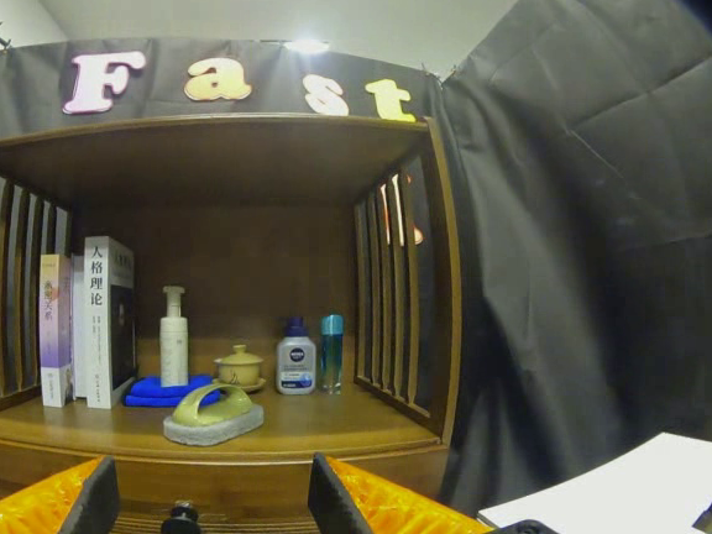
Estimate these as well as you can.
Prompt: Quick one: how much further out is the blue cloth seen at 161,391 than the yellow-green handle seen at 213,417? Round it. Spell it out.
Response: Eleven centimetres

Prompt: Which object lies further away from the lens, the round dark knob seen at 182,521 or the countertop stand books seen at 98,330?
Response: The countertop stand books

Prompt: Can you tell if the small lidded cup seen at 240,366 is more than 100 centimetres away from the camera? (Y/N)
Response: N

Prompt: Can you tell me whether point 530,455 or the white pump bottle seen at 172,338 is closer to the camera?
Response: The white pump bottle seen at 172,338

